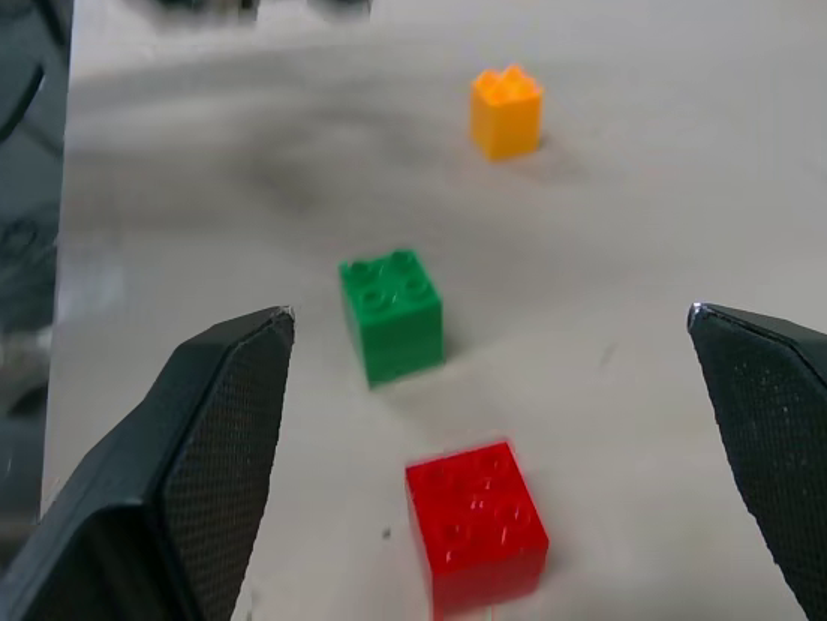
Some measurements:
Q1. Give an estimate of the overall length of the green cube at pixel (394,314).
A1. ~4.3 centimeters

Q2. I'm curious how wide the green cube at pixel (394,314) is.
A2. ~3.0 centimeters

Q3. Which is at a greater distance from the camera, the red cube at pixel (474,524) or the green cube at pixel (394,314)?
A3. the green cube

